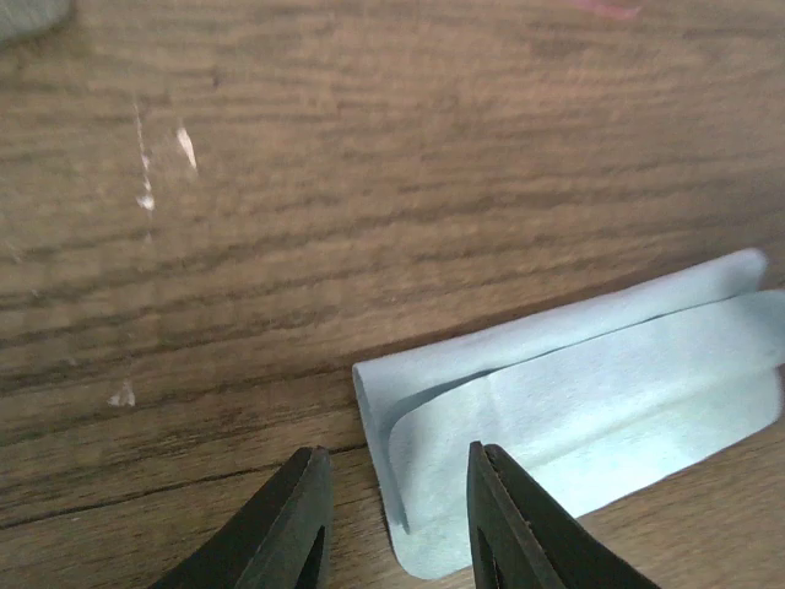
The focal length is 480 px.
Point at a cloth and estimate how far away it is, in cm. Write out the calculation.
Location: (611, 392)
Edge pixels: (556, 309), (613, 501)
Size in the image = sqrt((613 - 556)^2 + (501 - 309)^2) = 200 px
Real size: about 5.7 cm
Depth = focal length * real size / size in the image = 480 * 5.7 / 200 = 13.7 cm
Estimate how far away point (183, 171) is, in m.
0.122
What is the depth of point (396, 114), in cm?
14.3
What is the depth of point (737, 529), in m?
0.146
